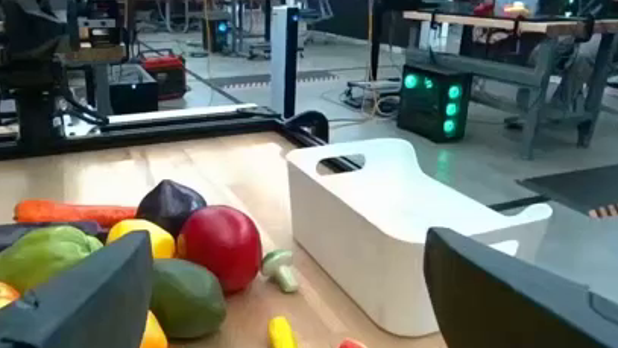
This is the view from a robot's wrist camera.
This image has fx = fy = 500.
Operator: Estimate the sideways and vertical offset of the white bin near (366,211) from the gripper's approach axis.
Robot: 7.6 centimetres to the right, 9.5 centimetres down
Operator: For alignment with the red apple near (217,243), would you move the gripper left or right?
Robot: Left
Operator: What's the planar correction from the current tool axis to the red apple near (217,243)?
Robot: 2.9 centimetres to the left, 13.0 centimetres down
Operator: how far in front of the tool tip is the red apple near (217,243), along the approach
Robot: 23.7 centimetres
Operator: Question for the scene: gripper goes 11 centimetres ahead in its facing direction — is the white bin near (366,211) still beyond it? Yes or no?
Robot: Yes
